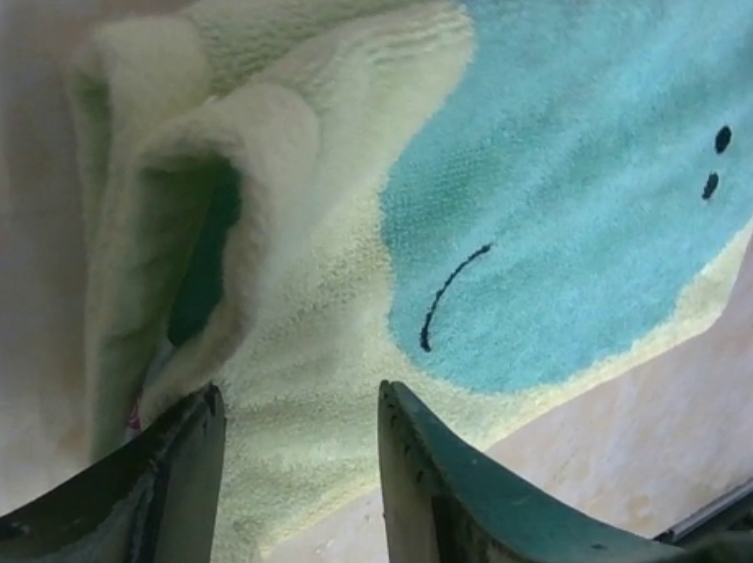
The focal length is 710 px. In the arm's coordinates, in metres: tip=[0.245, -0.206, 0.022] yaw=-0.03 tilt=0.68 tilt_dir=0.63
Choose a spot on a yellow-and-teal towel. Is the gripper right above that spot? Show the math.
Yellow-and-teal towel: at (430, 154)
Where the gripper would land: (282, 387)
Gap right in the picture ≈ 0.033 m
Gap up in the picture ≈ 0.048 m
Picture right, in the arm's axes = (cos(yaw), sin(yaw)) = (cos(-0.03), sin(-0.03)) = (1.000, -0.030)
Picture up, in the arm's axes = (-sin(yaw), cos(yaw)) = (0.030, 1.000)
Move = gap right × picture right + gap up × picture up = 0.033 × (1.000, -0.030) + 0.048 × (0.030, 1.000) = (0.034, 0.047) m
Goal = tip + move = (0.245, -0.206) + (0.034, 0.047) = (0.279, -0.159) m
Distance to move = √(0.034² + 0.047²) = 0.058 m
Lined up (within 0.02 m)? 0.058 ≥ 0.02, so no
